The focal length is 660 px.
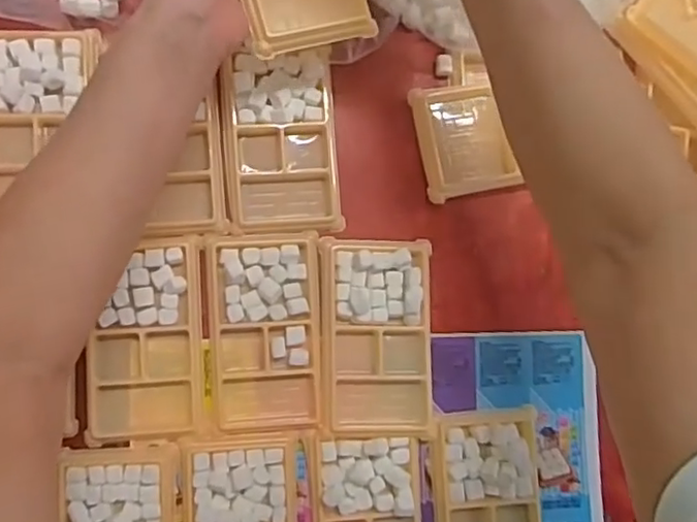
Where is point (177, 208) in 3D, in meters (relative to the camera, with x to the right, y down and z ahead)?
(-0.120, -0.037, 0.456)

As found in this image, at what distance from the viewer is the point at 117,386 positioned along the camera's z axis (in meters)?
0.440

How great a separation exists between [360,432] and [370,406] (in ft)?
0.061

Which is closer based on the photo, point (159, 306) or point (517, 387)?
point (159, 306)

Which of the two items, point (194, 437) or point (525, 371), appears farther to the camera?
point (525, 371)

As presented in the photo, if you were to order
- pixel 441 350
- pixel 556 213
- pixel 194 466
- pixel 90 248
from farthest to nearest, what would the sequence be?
pixel 441 350 > pixel 194 466 > pixel 556 213 > pixel 90 248

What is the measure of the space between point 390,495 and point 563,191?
238mm

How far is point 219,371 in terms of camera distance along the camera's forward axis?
0.445 m

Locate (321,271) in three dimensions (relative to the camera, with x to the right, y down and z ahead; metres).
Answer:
(-0.019, 0.008, 0.470)

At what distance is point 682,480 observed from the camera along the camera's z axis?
0.915 feet

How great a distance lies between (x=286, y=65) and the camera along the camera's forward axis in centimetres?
46.9

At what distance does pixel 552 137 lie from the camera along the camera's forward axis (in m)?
0.344

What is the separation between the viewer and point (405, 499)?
455mm

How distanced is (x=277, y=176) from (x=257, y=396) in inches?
6.08

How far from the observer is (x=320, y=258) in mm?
470

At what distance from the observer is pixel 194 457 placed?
17.17 inches

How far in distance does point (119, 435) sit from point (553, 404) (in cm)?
31.2

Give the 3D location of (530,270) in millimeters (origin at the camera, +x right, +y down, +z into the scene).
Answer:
(134, 7, 499)

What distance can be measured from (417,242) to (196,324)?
16.7 cm

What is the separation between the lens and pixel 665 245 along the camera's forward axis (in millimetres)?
323

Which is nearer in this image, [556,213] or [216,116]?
[556,213]

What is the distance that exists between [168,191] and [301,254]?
103 millimetres

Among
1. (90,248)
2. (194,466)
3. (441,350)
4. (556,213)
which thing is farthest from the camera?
(441,350)
